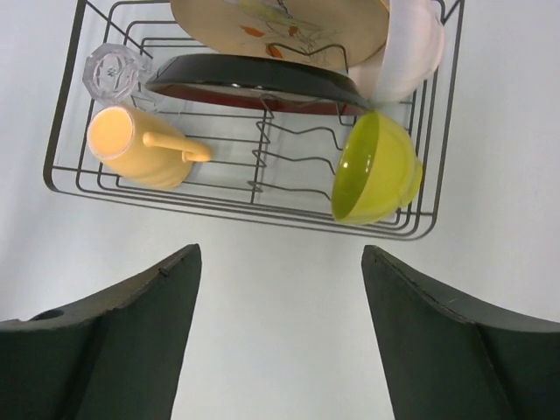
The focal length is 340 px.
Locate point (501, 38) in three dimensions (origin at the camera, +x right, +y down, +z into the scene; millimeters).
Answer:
(248, -190, 384)

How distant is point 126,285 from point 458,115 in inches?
15.65

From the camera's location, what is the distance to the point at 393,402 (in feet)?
0.360

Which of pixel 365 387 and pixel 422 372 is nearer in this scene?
pixel 422 372

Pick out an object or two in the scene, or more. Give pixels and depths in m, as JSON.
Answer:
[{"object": "rack", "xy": [229, 213], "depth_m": 0.439}]

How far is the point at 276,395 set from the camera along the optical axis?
1.315 ft

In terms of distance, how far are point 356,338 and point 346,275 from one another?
7.2cm

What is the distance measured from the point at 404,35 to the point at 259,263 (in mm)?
287

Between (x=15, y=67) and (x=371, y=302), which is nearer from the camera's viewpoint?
(x=371, y=302)

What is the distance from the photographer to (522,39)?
1.244 ft

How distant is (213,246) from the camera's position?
0.443 meters

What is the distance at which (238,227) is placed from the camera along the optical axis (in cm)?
43.6

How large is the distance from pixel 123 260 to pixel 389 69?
1.338 feet

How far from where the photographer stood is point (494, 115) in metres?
0.377

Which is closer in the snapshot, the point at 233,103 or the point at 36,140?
the point at 233,103

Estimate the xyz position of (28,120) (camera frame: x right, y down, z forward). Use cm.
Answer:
(-40.0, -13.5, 53.7)

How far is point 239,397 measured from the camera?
0.411m

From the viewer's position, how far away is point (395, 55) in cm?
28.0
